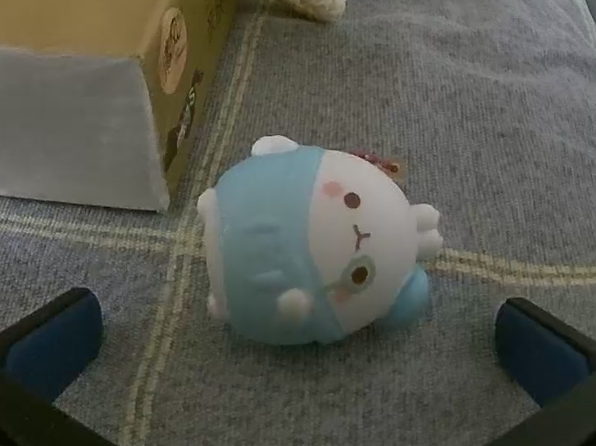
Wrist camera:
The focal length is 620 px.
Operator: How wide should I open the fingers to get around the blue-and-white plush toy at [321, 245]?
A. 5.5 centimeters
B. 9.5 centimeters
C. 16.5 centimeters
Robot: A.
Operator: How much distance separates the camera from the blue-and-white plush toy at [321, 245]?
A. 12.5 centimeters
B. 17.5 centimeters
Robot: A.
